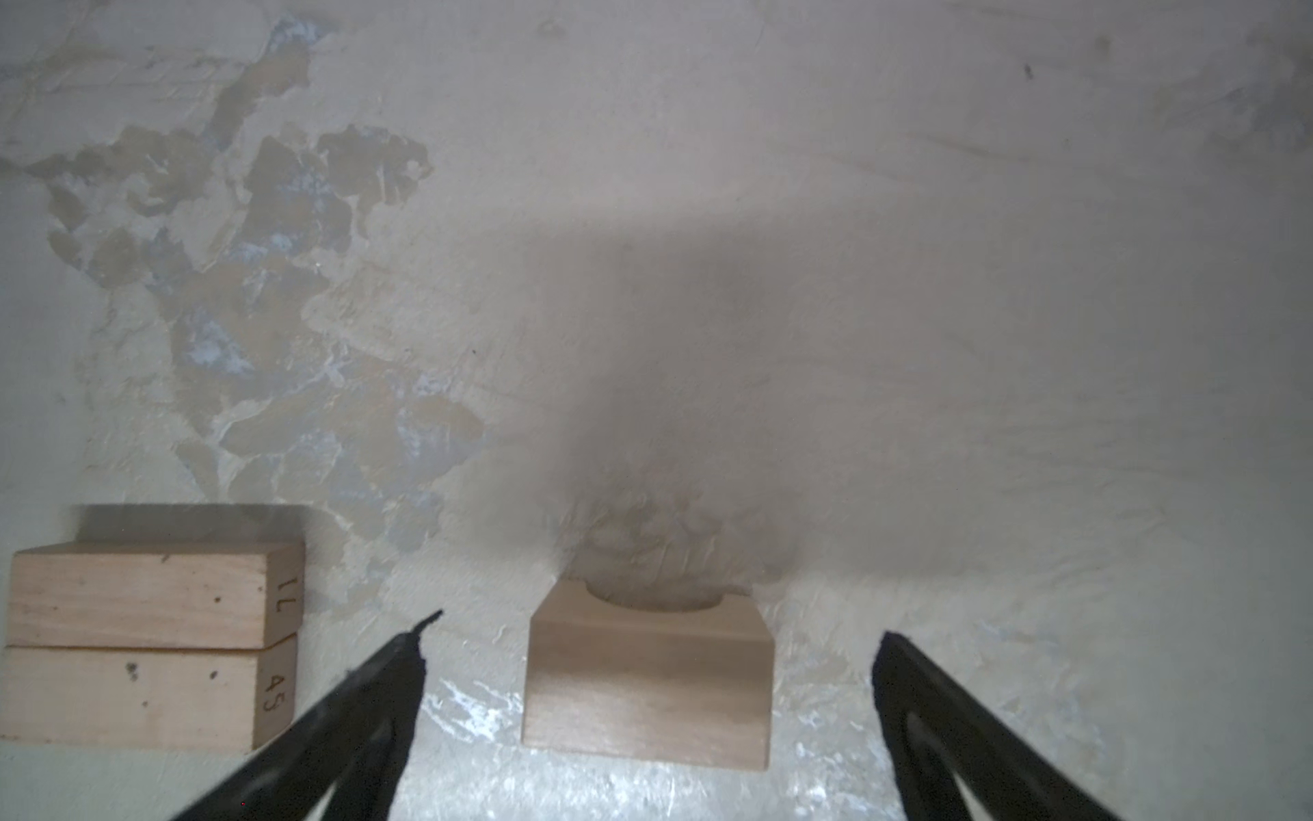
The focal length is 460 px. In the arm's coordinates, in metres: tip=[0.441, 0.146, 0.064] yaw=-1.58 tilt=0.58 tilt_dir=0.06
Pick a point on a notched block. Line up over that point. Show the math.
Notched block: at (647, 682)
Spot straight below the gripper: (647, 630)
Error right in the image ≈ 0.000 m
Error up in the image ≈ -0.012 m
Image right, in the arm's axes = (cos(yaw), sin(yaw)) = (cos(-1.58), sin(-1.58)) = (-0.009, -1.000)
Image up, in the arm's axes = (-sin(yaw), cos(yaw)) = (1.000, -0.009)
Move = error right * image right + error up * image up = 0.000 * (-0.009, -1.000) + (-0.012) * (1.000, -0.009) = (-0.012, 0.000) m
Target = tip + move = (0.441, 0.146) + (-0.012, 0.000) = (0.429, 0.146) m
Distance to move = sqrt((-0.012)^2 + 0.000^2) = 0.012 m
Lined up before the move (within 0.02 m)? 0.012 < 0.02, so yes
